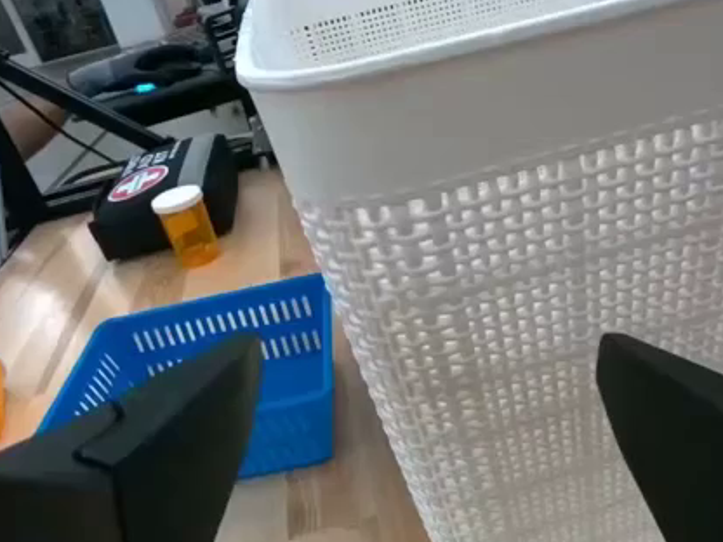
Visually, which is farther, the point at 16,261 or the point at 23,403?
the point at 16,261

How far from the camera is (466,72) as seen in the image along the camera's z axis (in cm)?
9.5

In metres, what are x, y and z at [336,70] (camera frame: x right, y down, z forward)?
(-0.004, -0.034, 0.094)

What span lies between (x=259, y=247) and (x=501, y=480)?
41.7 cm

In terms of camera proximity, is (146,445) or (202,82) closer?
(146,445)

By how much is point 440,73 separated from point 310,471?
9.95 inches

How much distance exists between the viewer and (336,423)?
327 mm

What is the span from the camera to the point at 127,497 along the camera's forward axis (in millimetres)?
63

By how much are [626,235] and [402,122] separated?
5.6 centimetres

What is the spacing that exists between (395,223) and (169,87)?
1.090 meters

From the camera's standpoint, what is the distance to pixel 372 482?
0.288 m

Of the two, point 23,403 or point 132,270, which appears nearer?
point 23,403

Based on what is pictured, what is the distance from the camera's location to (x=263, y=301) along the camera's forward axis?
349mm

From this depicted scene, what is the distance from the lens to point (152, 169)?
2.004 feet

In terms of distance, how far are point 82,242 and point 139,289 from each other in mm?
181

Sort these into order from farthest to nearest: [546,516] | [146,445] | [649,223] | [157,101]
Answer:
[157,101] > [546,516] > [649,223] > [146,445]

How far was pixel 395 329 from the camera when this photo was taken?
0.410 ft

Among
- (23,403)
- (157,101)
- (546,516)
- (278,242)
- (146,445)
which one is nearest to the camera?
(146,445)

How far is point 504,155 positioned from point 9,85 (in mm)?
794

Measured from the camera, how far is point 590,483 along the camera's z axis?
165 millimetres

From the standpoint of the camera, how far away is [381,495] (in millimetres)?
279

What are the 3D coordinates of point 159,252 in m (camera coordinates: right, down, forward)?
(-0.206, -0.019, 0.583)

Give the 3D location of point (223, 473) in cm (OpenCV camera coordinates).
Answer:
(-2.1, 3.2, 8.9)
